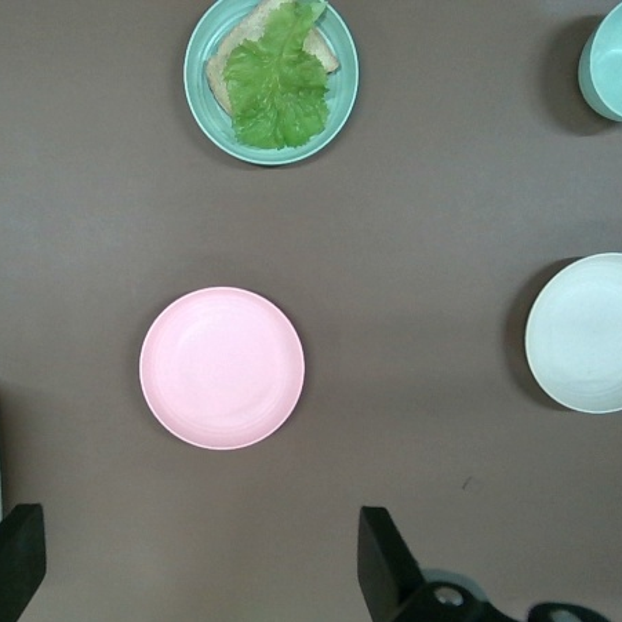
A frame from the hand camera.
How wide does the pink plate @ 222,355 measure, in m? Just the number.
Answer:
0.200
